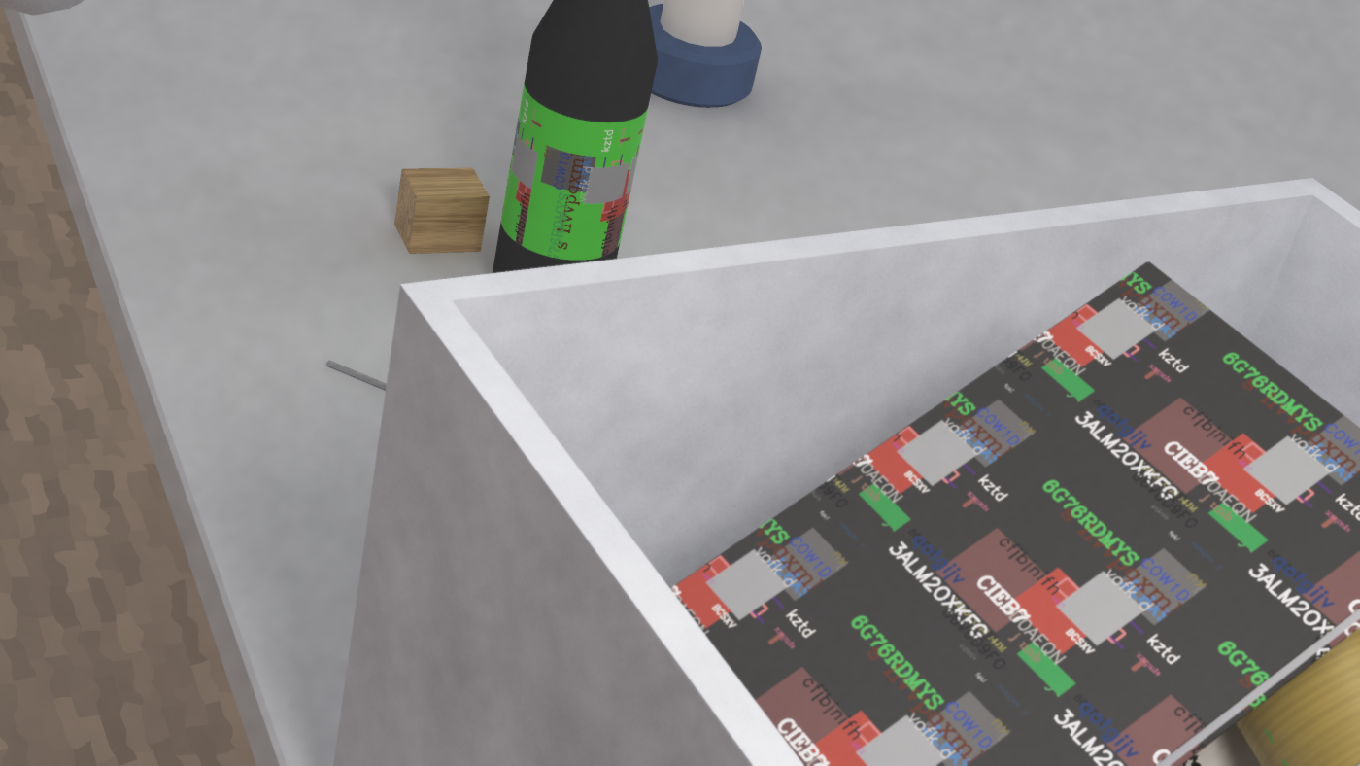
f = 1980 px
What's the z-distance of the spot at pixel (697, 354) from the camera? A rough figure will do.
The depth is 633mm.
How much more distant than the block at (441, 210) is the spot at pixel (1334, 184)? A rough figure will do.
312mm more distance.
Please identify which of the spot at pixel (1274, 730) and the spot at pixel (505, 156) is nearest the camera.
The spot at pixel (1274, 730) is closer to the camera.
